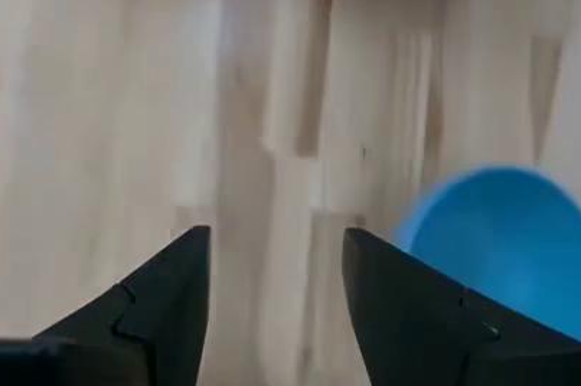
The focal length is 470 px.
How far must the jaws travel forward to reach the level of the blue bowl at pixel [496, 229]?
22.2 cm
Side of the blue bowl at pixel [496, 229] with respect to the end effector: left or right?
right
